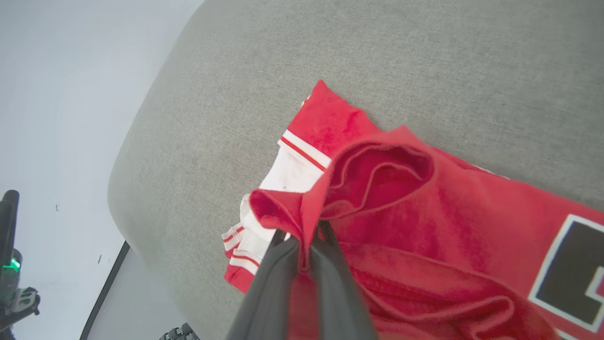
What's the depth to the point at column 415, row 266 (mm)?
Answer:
That's 145 millimetres.
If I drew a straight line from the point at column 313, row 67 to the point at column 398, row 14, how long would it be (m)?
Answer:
Best guess: 0.100 metres.
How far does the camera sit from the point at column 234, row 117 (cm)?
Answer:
It's about 28.8 centimetres away.
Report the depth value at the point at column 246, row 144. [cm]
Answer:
26.5 centimetres from the camera.
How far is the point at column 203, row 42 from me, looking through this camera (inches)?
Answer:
Estimated at 15.8 inches.
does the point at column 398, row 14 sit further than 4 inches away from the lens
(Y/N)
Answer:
Y
